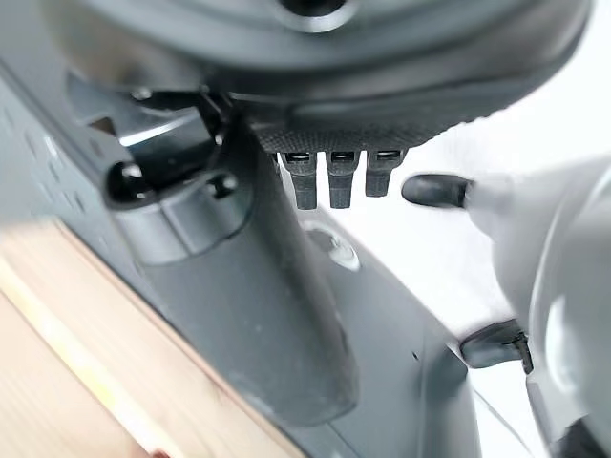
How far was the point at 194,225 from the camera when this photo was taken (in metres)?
0.051

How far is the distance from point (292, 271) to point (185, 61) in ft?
0.149

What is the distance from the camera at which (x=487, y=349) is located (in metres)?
0.582

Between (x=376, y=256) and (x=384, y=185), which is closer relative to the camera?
(x=384, y=185)

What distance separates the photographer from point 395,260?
63.2 centimetres

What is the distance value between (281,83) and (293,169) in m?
0.093

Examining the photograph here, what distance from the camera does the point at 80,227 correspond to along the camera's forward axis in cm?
30.0

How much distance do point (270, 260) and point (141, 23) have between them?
0.145 ft

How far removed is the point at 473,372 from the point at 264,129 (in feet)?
2.460

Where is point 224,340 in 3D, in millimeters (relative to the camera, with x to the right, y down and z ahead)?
(-19, 24, 69)

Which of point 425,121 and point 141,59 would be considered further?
point 425,121

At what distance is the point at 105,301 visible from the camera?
0.277 m

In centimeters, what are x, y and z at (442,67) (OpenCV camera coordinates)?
(2.3, -2.8, 4.7)

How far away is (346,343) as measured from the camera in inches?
3.81

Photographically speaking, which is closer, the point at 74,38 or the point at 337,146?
the point at 74,38

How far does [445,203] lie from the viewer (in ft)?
1.845

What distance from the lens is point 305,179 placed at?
0.153m

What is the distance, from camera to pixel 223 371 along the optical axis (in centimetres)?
7.6

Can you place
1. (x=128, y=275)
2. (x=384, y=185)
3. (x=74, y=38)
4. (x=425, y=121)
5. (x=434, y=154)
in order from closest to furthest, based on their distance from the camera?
1. (x=74, y=38)
2. (x=425, y=121)
3. (x=384, y=185)
4. (x=128, y=275)
5. (x=434, y=154)

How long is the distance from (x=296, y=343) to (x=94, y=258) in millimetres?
315

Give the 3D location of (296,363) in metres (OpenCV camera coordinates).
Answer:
(-0.002, 0.034, 0.079)

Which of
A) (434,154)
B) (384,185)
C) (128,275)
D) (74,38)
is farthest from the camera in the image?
(434,154)
